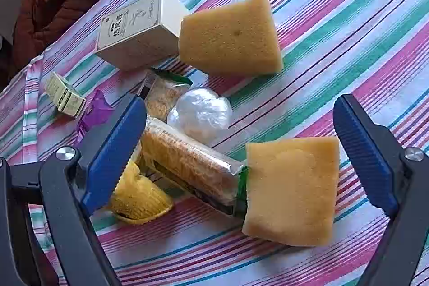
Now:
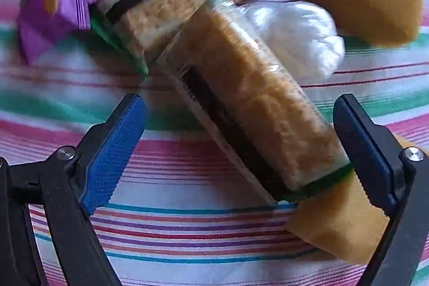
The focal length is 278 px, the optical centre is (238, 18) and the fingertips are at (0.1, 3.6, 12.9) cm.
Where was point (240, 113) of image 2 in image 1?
[180, 173]
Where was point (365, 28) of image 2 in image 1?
[249, 72]
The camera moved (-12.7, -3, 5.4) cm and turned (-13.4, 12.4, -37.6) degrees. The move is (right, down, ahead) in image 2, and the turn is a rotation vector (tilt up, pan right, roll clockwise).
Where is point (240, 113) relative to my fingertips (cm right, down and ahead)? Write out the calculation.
In image 1: (180, 173)
Lens distortion: too large to triangulate
Depth by eye ≈ 12.1 cm
Right of the camera ≈ 0.1 cm
Down from the camera ≈ 4.3 cm
Offset = (right, down, depth) − fingertips = (0.1, 4.3, 12.1) − (0.1, 3.6, 12.9) = (0.0, 0.7, -0.8) cm
Between the fingers? yes
